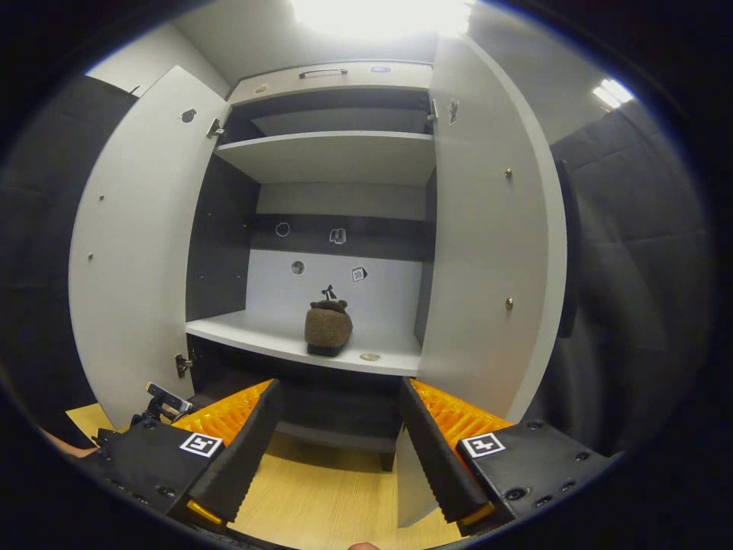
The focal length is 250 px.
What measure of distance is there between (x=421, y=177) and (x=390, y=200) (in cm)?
11.7

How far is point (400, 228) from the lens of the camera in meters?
0.64

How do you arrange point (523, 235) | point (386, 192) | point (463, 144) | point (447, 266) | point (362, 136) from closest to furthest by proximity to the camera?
point (523, 235) → point (463, 144) → point (447, 266) → point (362, 136) → point (386, 192)

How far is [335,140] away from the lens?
1.334 ft

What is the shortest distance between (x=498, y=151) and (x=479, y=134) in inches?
1.95

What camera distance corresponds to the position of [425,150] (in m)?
0.42

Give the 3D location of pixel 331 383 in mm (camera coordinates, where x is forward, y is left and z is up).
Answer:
(595, 88, -332)

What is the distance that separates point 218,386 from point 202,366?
7.6cm

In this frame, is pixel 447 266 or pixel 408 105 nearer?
pixel 447 266

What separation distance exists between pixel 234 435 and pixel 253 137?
2.374ft

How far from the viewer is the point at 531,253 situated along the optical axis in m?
0.11

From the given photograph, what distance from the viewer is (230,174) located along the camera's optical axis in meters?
0.49

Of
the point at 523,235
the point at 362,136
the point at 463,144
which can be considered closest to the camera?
the point at 523,235

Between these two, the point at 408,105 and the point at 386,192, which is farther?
the point at 386,192

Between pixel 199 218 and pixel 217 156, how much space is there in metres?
0.17

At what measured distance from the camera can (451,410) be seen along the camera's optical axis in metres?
0.10

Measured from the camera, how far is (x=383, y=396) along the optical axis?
1.816 feet

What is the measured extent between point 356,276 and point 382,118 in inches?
18.83

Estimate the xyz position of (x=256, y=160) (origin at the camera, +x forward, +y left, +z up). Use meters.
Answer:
(0.476, 0.249, 0.311)

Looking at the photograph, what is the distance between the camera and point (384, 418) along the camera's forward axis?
454 millimetres

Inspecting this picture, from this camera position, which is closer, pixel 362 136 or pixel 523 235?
pixel 523 235

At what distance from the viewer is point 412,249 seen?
2.081 ft

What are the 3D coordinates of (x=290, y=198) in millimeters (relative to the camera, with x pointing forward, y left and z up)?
(652, 215, 254)
